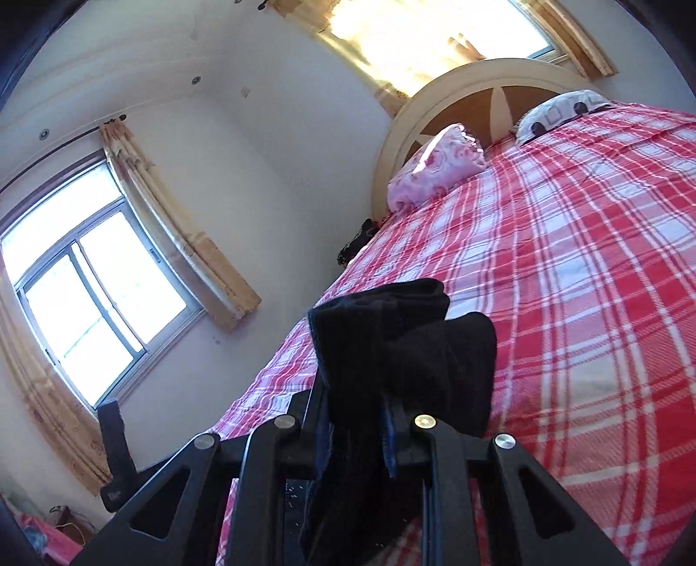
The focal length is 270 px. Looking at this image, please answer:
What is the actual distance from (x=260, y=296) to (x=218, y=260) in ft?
1.216

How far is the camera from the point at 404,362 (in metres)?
0.098

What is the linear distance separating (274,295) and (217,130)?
1.593 m

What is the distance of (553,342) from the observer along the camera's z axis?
7.78 inches

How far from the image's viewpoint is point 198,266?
1.315 meters

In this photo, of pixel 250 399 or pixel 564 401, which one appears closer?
pixel 564 401

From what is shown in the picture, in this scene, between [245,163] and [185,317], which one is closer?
[185,317]

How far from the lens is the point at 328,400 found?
0.095 metres

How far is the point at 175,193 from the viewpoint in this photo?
4.742 feet

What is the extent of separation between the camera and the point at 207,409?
1.257 m

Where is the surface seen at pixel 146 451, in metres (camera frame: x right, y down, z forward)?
(-1.092, 0.808, 0.936)

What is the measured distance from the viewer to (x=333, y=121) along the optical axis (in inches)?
64.03

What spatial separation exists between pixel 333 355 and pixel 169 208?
1722 mm

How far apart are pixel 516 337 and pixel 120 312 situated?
175.9 cm

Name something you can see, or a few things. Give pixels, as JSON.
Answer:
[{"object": "pants", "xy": [405, 348]}]

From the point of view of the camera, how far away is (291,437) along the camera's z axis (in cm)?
7.3

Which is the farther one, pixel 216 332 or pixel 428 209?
pixel 216 332

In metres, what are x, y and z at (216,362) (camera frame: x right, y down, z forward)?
(-0.779, 0.365, 1.388)
